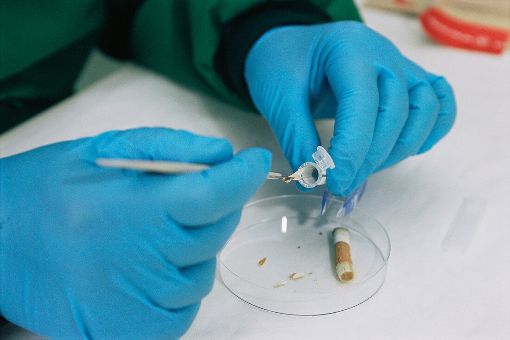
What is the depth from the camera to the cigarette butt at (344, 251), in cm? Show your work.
Opposite edges: (339, 227), (346, 282)
Real span across the view ≈ 2.8 cm
Span in pixels = √((346 - 339)² + (282 - 227)²) = 55 px
Focal length ≈ 800 px
Distance from the camera = focal length · real span / span in pixels = 800 · 2.8 / 55 = 40.7 cm
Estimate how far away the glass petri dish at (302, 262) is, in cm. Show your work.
Opposite edges: (218, 255), (389, 254)
Real span across the view ≈ 8.6 cm
Span in pixels = √((389 - 218)² + (255 - 254)²) = 171 px
Distance from the camera = focal length · real span / span in pixels = 800 · 8.6 / 171 = 40.2 cm
